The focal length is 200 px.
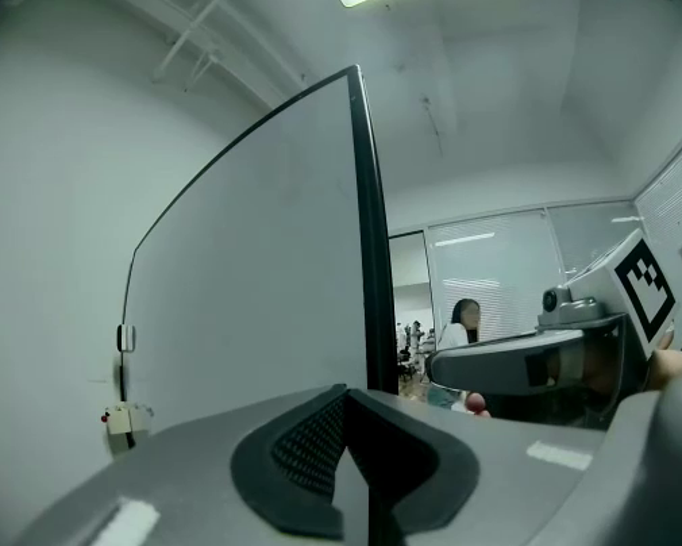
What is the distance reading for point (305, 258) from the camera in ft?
0.609

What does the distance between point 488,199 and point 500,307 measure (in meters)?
1.178

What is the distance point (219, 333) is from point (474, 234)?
89.41 inches

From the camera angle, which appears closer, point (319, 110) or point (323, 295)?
point (323, 295)

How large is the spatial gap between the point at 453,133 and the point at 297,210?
117.39 inches

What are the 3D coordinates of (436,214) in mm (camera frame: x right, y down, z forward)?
(1067, -672, 2128)

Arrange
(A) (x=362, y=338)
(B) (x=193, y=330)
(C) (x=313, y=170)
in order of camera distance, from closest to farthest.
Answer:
(A) (x=362, y=338), (C) (x=313, y=170), (B) (x=193, y=330)

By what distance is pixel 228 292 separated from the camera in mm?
242

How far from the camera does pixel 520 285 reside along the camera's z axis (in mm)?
1553

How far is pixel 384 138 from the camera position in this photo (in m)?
2.415

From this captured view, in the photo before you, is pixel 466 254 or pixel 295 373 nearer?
pixel 295 373

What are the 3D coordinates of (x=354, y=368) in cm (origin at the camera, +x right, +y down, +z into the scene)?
(1.0, 6.9, 13.7)

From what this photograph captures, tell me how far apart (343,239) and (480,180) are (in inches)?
102.63

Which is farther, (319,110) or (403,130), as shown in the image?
(403,130)

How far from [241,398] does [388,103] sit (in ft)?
9.117

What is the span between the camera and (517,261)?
1603 millimetres

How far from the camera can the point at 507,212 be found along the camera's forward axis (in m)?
1.716

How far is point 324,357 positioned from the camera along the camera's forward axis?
151 millimetres

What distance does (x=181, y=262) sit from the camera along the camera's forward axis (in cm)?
36.2

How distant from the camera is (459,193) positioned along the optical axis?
2049 millimetres

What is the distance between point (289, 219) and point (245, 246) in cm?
7.7

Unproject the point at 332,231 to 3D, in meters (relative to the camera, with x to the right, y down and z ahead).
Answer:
(-0.007, -0.036, 0.176)

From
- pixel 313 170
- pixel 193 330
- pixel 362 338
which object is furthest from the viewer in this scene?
pixel 193 330
